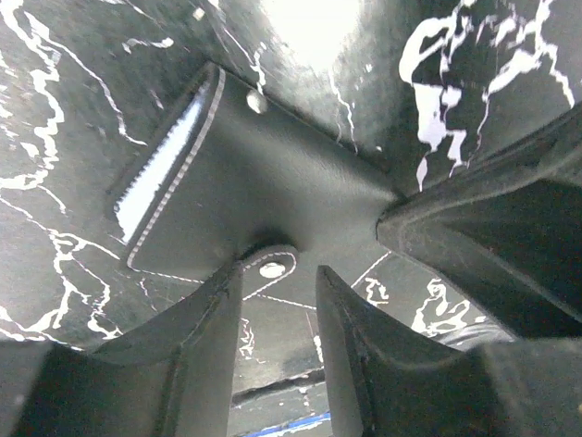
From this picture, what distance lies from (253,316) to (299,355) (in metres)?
0.062

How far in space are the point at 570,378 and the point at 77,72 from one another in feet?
0.422

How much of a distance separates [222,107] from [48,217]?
0.267 feet

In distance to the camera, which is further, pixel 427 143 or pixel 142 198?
pixel 427 143

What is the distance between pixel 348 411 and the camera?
0.081m

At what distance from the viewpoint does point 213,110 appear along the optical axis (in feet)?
0.377

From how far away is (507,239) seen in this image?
11.7 cm

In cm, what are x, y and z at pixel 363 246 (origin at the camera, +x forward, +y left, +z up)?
(17.0, -3.0, -1.2)

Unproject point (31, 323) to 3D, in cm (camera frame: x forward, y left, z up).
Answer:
(18.3, 12.2, -4.9)

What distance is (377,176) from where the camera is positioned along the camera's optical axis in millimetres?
154

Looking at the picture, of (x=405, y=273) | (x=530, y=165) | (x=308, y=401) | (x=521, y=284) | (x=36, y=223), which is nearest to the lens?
(x=530, y=165)

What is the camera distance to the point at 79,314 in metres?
0.186

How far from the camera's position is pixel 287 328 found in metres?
0.233

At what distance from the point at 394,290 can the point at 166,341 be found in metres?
0.174

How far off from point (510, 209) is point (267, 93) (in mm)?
80

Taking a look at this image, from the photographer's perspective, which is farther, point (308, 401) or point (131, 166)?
point (308, 401)

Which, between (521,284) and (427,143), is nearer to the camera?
(521,284)

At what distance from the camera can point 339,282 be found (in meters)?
0.119

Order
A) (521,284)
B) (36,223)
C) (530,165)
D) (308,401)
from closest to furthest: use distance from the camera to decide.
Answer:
(530,165)
(521,284)
(36,223)
(308,401)

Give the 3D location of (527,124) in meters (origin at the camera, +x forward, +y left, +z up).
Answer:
(0.162, -0.096, 0.038)

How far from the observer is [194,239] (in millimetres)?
137

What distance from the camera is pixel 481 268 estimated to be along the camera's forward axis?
128mm

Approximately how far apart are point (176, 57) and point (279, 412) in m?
0.295
